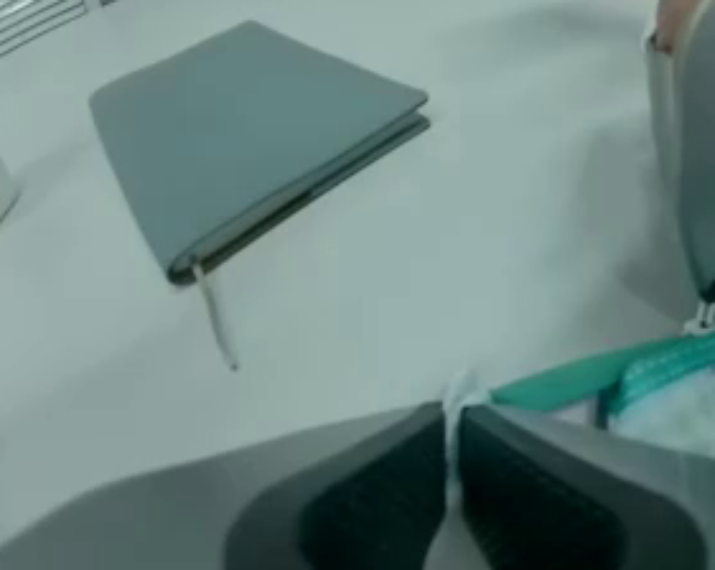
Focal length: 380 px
- The surface at (156,120) and the surface at (197,243): which one is nearer to the camera? Format: JSON
- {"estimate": "surface at (197,243)"}
- The surface at (469,342) and the surface at (436,212): which one is nearer to the camera? Format: JSON
- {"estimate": "surface at (469,342)"}
- what depth is the surface at (276,128) at
Measure in inches. Format: JSON
- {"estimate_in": 7.3}
- From this vantage point, how far off is the surface at (388,153) in inches? Format: JSON
- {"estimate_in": 7.3}
